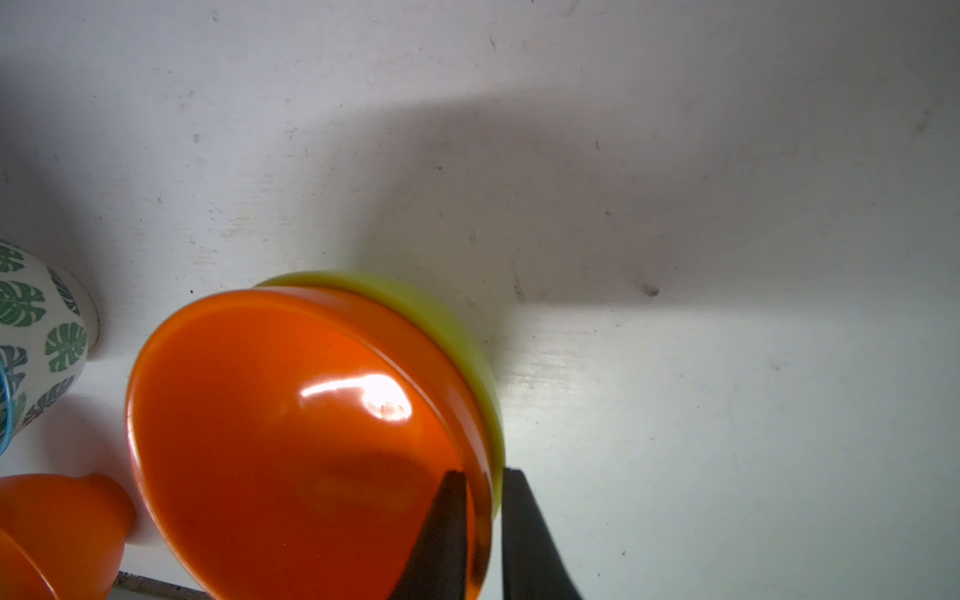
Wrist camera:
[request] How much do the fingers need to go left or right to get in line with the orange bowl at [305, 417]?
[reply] left: 6.7 centimeters
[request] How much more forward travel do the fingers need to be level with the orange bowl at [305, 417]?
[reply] 3.1 centimeters
